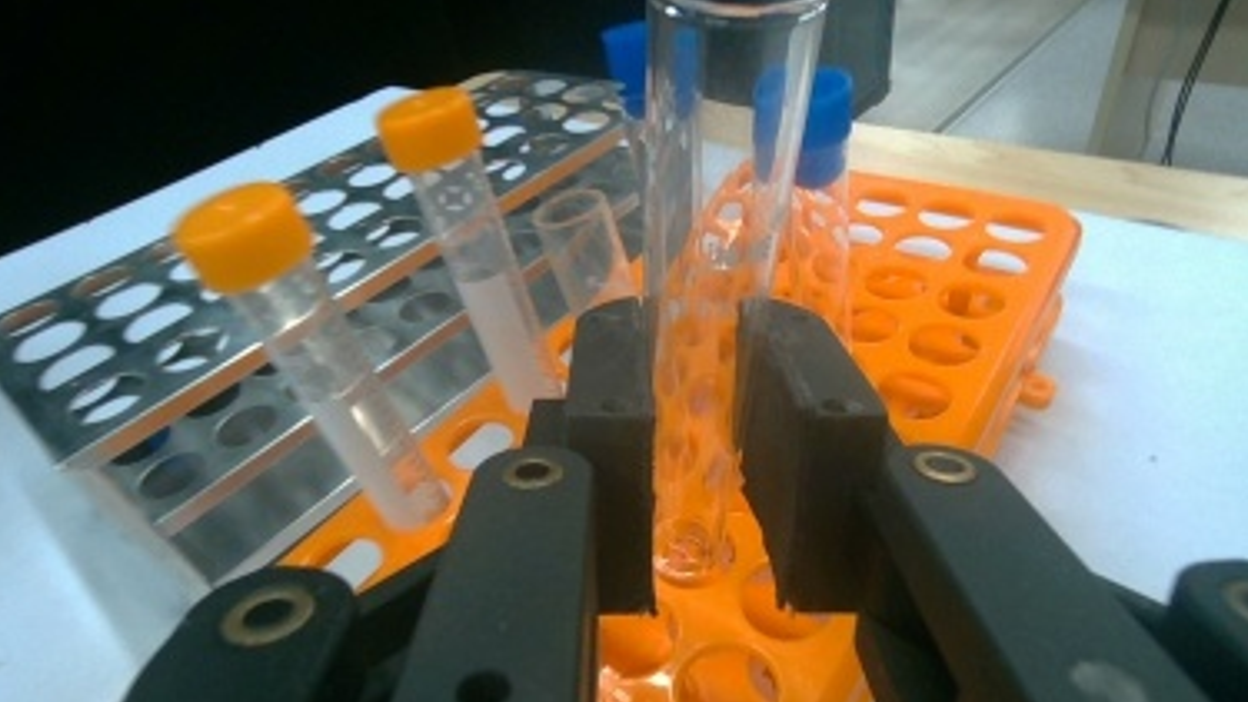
I'm curious how wide the orange cap seen at <244, 237> is. Roughly is fine.
I'd estimate 0.02 m.
